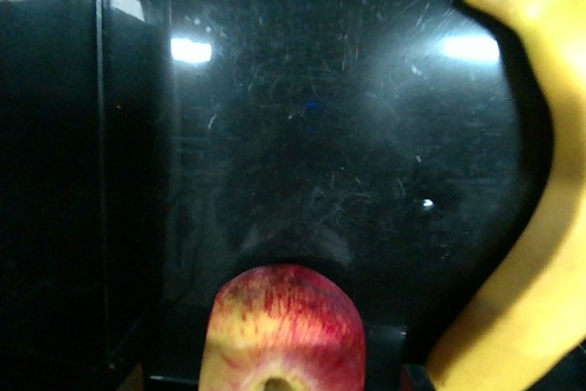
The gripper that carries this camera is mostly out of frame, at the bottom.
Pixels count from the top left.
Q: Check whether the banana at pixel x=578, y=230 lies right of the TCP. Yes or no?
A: yes
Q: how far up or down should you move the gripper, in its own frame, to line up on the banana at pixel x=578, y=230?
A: 60 mm up
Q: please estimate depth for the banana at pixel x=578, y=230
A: 159 mm
